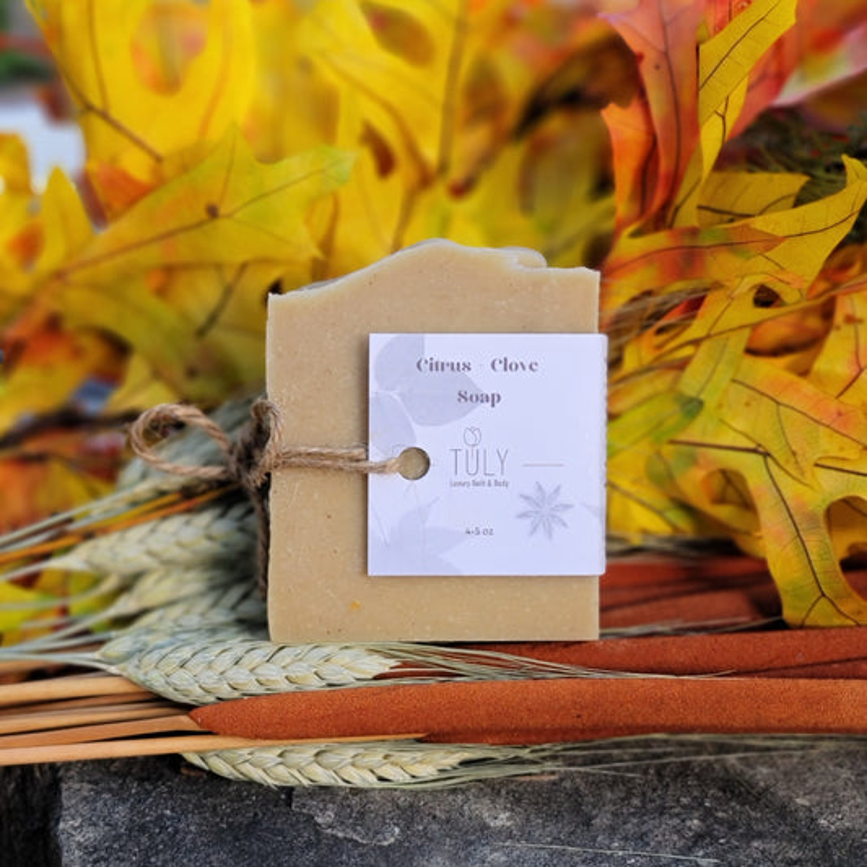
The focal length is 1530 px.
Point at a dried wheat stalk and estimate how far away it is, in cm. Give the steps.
Position in the image: (370, 765)
Endpoints: (191, 762), (552, 765)
Apparent span = sqrt((552 - 191)^2 + (765 - 762)^2) = 361 px
Physical span: about 7.9 cm
Depth = focal length * physical span / apparent span = 1530 * 7.9 / 361 = 33.5 cm
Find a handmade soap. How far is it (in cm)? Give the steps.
Position in the image: (339, 420)
Endpoints: (381, 638), (430, 241)
Apparent span = sqrt((430 - 381)^2 + (638 - 241)^2) = 400 px
Physical span: about 8.8 cm
Depth = focal length * physical span / apparent span = 1530 * 8.8 / 400 = 33.7 cm
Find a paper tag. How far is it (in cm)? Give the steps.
Position in the image: (488, 454)
Endpoints: (479, 575), (498, 334)
Apparent span = sqrt((498 - 479)^2 + (575 - 334)^2) = 242 px
Physical span: about 5.3 cm
Depth = focal length * physical span / apparent span = 1530 * 5.3 / 242 = 33.5 cm
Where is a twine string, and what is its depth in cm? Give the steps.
Position in the image: (246, 456)
Endpoints: (129, 433), (399, 469)
Apparent span = sqrt((399 - 129)^2 + (469 - 433)^2) = 272 px
Physical span: about 6.2 cm
Depth = focal length * physical span / apparent span = 1530 * 6.2 / 272 = 34.9 cm
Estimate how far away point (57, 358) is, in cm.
43.8
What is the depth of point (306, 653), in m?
0.333
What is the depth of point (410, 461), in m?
0.337
